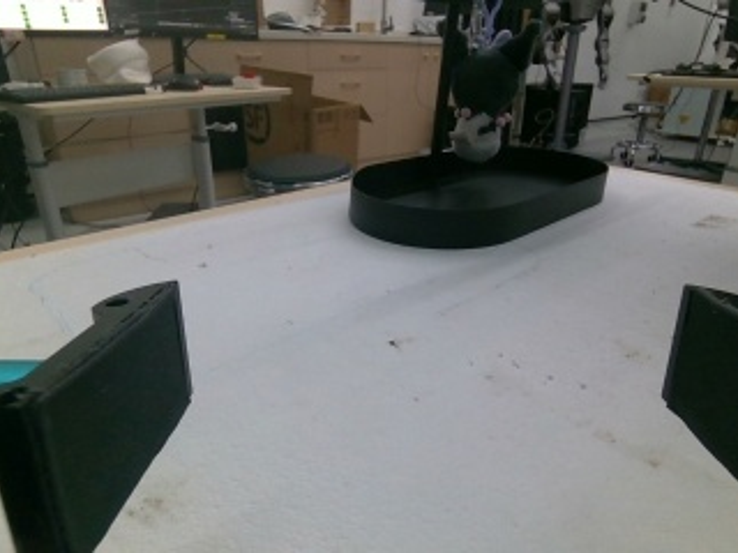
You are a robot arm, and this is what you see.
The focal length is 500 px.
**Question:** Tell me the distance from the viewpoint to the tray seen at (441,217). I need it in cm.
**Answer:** 35.6 centimeters

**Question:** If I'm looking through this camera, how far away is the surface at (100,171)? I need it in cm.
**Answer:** 185.6 centimeters

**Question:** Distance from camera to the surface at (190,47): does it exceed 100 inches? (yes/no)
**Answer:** no

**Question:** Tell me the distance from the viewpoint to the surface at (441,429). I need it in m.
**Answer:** 0.195 meters

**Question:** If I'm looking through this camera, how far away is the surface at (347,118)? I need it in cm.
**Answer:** 233.0 centimeters

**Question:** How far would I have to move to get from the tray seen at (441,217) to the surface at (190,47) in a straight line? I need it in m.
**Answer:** 2.228 meters

